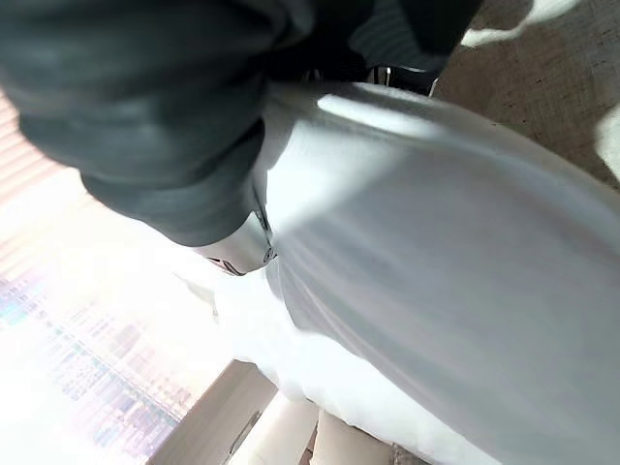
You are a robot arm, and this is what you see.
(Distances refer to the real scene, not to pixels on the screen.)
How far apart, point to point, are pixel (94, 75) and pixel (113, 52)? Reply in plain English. That's roughly 1.1 cm.
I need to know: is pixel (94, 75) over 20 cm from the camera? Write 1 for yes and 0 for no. 0
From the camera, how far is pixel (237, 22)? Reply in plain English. Somewhere near 10.7 cm.
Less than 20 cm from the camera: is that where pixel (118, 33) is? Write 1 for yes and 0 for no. 1
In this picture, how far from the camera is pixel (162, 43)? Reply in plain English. Roughly 9.8 cm.
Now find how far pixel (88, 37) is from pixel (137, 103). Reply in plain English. It's about 2.2 cm.
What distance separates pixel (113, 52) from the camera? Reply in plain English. Its depth is about 9.5 cm.
